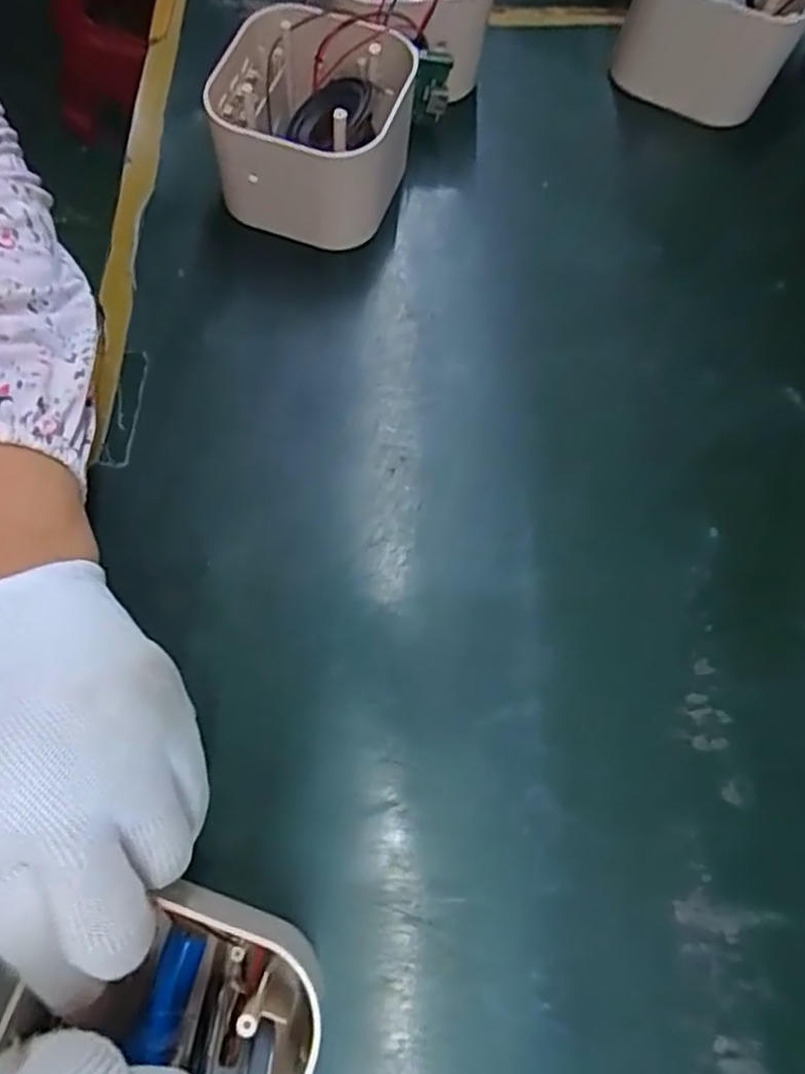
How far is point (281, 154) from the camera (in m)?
0.340
